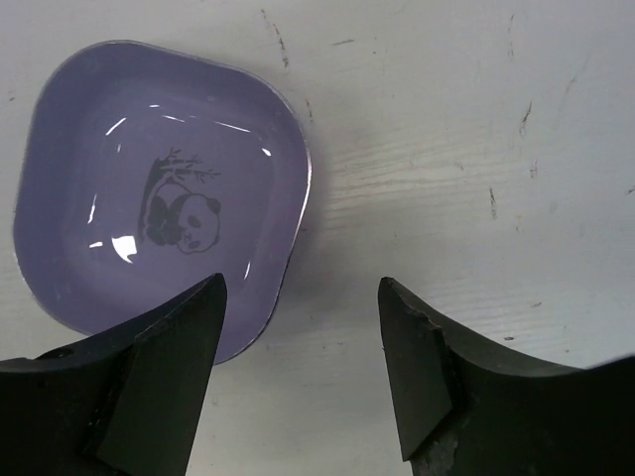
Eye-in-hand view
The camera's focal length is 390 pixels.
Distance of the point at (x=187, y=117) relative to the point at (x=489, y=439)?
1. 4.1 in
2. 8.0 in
2. 8.0 in
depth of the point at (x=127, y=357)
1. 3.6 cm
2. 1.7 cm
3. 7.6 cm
3. 7.6 cm
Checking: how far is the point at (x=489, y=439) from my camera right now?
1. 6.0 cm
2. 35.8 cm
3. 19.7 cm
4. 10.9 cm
1. 6.0 cm
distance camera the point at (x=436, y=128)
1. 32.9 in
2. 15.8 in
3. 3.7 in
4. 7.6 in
4. 7.6 in
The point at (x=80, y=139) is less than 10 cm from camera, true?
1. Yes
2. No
2. No
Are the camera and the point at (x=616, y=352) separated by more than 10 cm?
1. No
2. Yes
2. Yes
